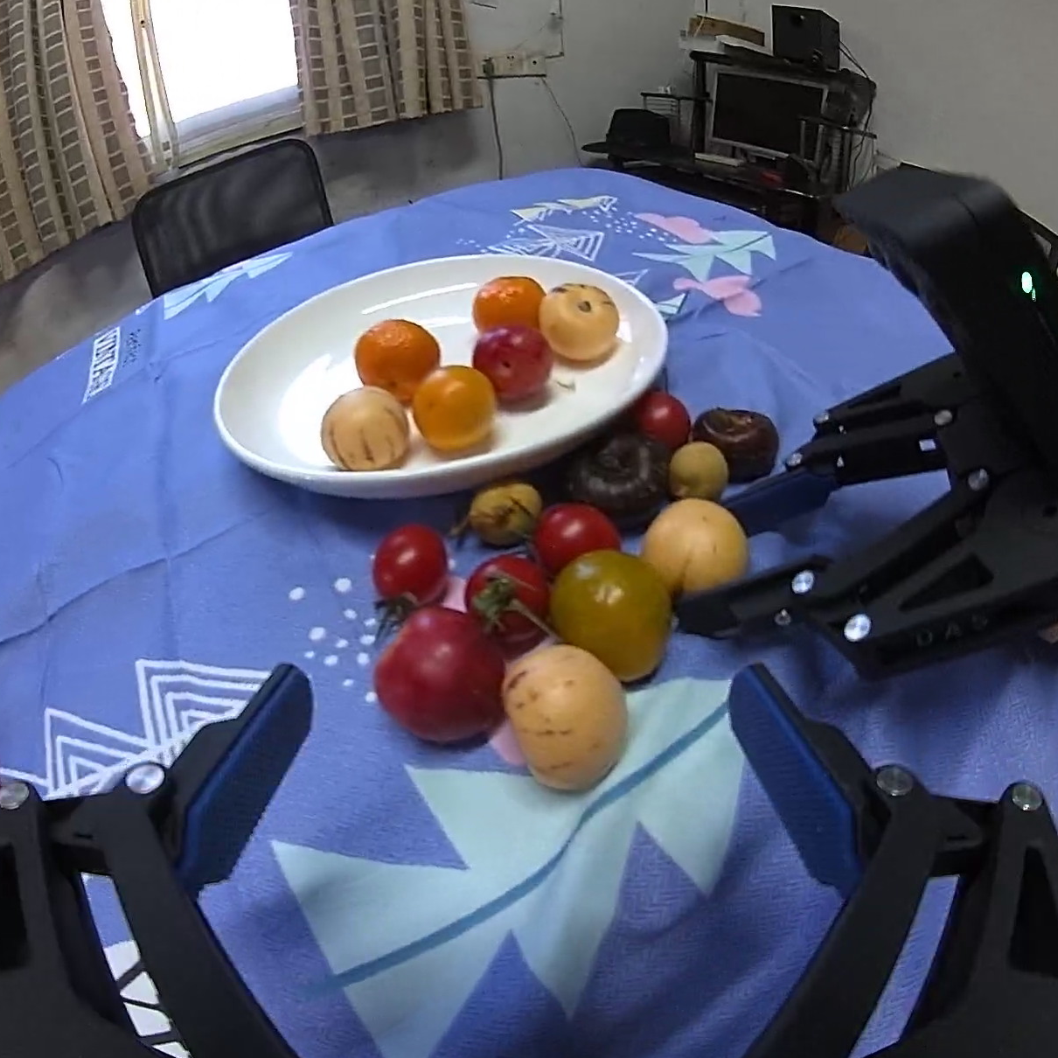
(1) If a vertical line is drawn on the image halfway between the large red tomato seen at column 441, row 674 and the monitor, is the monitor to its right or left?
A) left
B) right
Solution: B) right
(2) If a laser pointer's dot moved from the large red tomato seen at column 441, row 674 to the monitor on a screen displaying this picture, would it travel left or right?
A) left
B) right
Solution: B) right
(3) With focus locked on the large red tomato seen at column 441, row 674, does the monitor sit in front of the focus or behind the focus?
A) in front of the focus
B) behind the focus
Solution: B) behind the focus
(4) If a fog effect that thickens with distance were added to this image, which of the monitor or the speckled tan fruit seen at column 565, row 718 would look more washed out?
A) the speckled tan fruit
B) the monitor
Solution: B) the monitor
